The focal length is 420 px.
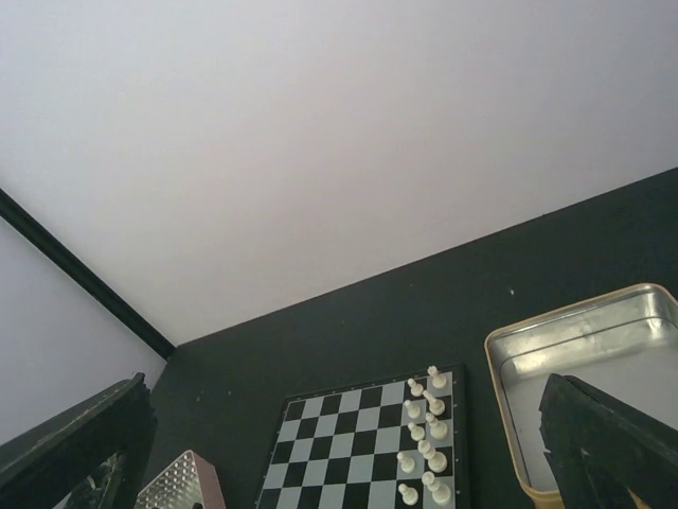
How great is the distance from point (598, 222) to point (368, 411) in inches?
16.52

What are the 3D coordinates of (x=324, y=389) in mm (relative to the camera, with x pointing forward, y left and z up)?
(605, 15, -195)

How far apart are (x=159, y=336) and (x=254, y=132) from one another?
63.2cm

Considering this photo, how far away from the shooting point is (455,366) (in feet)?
1.682

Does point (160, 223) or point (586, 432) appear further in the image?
point (160, 223)

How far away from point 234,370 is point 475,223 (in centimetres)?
53.0

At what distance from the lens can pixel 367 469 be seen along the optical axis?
46.9 centimetres

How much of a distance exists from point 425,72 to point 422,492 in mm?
533

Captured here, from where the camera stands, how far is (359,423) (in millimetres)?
524

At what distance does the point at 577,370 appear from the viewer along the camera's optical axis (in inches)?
17.52

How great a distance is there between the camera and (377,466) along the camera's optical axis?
18.31 inches

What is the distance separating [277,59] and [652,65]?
1.681 feet

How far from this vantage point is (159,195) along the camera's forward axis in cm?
79.7

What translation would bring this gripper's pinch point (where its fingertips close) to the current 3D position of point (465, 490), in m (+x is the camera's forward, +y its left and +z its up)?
(0.300, -0.123, -0.193)

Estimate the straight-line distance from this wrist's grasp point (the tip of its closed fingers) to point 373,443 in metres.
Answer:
0.439

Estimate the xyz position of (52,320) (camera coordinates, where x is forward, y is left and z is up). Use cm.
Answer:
(86.9, 59.8, -13.8)

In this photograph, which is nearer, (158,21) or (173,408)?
(158,21)

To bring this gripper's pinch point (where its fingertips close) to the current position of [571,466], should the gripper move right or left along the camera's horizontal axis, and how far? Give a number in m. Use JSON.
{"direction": "right", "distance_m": 0.045}

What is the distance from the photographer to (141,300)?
39.13 inches

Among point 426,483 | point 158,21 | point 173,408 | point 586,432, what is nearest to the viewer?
point 586,432

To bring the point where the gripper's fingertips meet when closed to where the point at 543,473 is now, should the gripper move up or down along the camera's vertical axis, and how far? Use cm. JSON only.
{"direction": "down", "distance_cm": 16.9}

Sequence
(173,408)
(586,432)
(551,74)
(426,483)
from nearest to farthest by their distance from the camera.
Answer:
(586,432) < (426,483) < (551,74) < (173,408)

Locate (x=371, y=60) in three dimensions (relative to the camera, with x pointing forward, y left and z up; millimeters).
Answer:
(594, -53, 280)

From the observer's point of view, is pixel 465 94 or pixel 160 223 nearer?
pixel 465 94

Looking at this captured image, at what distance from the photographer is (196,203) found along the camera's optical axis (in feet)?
2.605

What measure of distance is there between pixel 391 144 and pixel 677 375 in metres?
0.465

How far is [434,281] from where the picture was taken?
2.234 ft
